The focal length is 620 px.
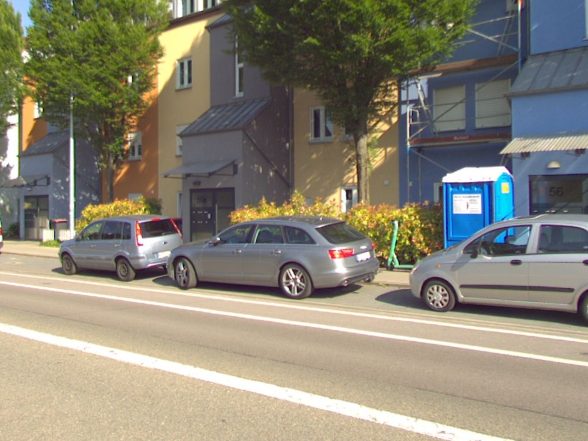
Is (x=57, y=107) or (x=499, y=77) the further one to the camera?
(x=57, y=107)

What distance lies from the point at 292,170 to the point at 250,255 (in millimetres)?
9841

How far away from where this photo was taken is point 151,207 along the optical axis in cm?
2143

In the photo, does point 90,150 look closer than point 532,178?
No

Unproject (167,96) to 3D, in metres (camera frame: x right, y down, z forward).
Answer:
(-5.37, -5.08, 25.71)

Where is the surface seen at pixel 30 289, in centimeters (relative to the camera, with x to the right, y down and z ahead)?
(-552, 141, 1262)

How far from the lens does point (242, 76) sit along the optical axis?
21678mm

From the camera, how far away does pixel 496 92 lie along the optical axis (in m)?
17.7

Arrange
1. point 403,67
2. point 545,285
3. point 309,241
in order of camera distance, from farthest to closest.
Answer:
point 403,67, point 309,241, point 545,285

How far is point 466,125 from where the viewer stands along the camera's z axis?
18216 millimetres

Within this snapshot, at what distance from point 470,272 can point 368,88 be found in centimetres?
744

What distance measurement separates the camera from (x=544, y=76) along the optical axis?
15.0m

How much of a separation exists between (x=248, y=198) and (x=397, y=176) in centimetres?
473

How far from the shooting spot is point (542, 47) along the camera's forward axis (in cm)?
1590

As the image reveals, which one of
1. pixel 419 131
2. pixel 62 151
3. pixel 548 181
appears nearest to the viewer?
pixel 548 181

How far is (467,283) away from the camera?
10075mm

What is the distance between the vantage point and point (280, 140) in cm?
2160

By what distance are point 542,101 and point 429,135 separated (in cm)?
458

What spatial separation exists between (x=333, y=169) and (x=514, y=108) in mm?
7141

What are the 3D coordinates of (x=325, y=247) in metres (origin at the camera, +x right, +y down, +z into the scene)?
(0.55, 0.49, 11.51)

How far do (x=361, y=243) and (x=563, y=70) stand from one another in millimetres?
6872

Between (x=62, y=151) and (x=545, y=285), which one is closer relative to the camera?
(x=545, y=285)

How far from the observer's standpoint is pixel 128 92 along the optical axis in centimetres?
2196
